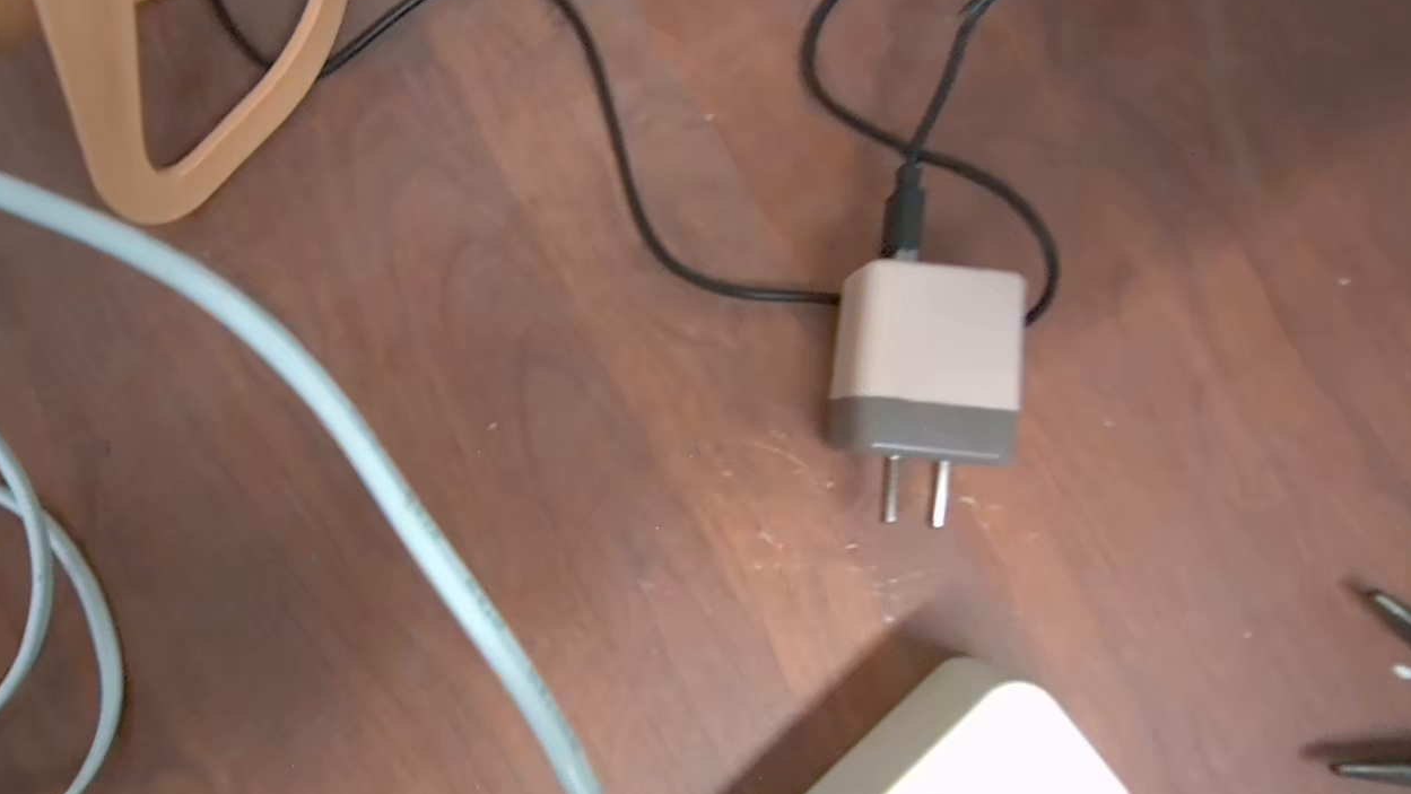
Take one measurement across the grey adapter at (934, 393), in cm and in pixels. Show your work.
True size ≈ 4.4 cm
Opposite edges: (832, 382), (1019, 403)
Size in the image = sqrt((1019 - 832)^2 + (403 - 382)^2) = 188 px
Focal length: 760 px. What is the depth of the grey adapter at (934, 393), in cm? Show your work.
Depth = focal length * true size / size in the image = 760 * 4.4 / 188 = 17.8 cm
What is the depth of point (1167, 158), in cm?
21.9
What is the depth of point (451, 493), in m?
0.206
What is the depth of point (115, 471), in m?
0.206
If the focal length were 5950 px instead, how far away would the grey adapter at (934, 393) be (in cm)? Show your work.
Depth = focal length * true size / size in the image = 5950 * 4.4 / 188 = 139.3 cm
